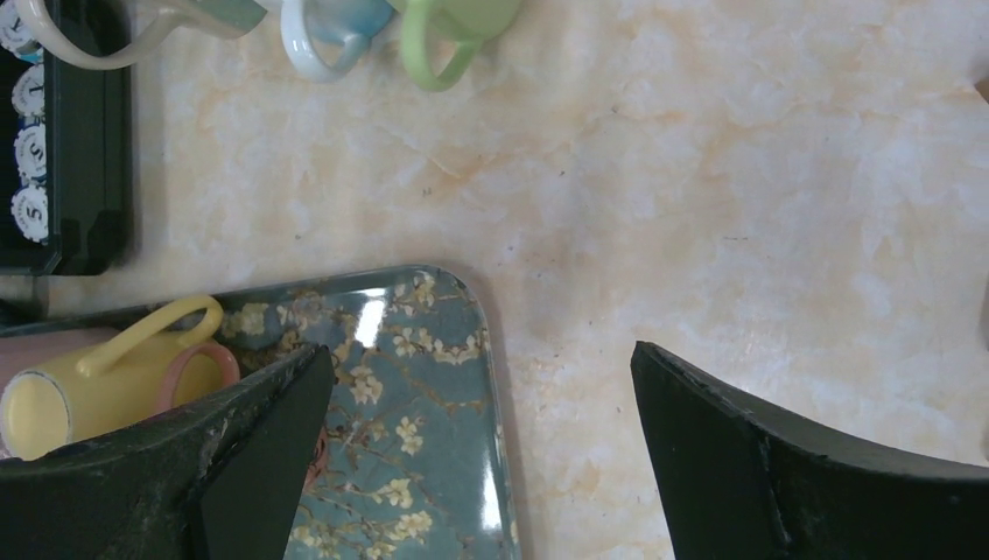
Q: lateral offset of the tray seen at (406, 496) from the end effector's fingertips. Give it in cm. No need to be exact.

Looks like 5 cm to the left.

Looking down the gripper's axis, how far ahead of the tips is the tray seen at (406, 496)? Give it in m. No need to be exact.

0.03 m or so.

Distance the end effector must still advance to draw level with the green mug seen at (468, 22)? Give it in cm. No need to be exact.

20 cm or so.

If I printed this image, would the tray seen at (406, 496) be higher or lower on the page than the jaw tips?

In the image, the tray seen at (406, 496) appears lower than the jaw tips.

